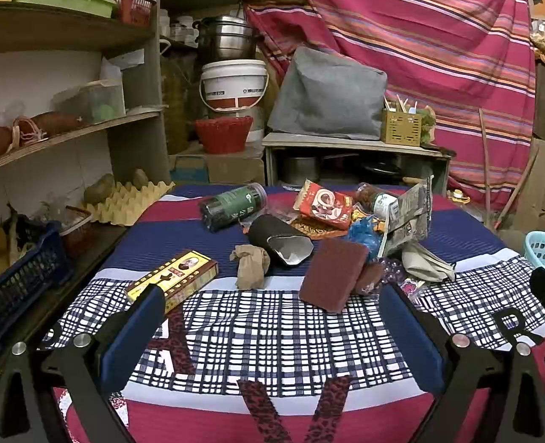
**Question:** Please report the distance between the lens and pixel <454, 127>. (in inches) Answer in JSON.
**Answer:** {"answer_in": 45.4}

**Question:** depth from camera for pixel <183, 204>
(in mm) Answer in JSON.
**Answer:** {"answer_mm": 547}

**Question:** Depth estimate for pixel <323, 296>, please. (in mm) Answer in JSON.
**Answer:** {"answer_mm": 283}

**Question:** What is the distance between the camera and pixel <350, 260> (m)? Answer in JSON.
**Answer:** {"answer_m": 0.288}

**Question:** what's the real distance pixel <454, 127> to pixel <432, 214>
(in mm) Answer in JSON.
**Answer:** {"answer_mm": 1102}

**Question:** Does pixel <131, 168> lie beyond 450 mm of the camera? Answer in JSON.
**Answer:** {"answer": true}

